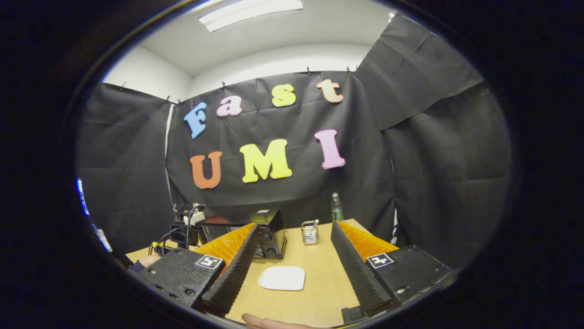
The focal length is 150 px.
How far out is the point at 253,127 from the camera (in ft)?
3.53

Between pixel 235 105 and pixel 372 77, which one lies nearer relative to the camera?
pixel 372 77

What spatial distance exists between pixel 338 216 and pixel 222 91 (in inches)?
61.25

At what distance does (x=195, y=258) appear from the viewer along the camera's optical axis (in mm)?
61

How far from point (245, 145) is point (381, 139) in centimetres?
104.4

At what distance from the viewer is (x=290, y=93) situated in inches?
43.96

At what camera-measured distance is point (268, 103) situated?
1.11 m

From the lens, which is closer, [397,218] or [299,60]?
[397,218]

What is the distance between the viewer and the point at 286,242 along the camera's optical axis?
64.0cm

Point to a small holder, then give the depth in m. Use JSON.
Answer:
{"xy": [310, 232], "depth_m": 0.625}

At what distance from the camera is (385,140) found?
0.94 meters

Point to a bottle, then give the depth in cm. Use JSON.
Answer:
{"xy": [336, 207], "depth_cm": 74.9}

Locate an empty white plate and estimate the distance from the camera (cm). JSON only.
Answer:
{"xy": [282, 278], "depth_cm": 34.4}

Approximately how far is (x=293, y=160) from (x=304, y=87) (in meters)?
0.76

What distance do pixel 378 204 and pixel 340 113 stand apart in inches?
33.06

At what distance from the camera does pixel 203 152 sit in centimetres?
104.9

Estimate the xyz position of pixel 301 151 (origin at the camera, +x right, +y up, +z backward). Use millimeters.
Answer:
(60, 131, -1038)

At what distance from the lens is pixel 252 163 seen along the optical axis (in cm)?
102.9

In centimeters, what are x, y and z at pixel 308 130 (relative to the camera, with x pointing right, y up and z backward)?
(11.3, 31.8, -105.5)

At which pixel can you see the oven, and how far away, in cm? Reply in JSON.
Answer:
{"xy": [270, 234], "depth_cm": 45.9}
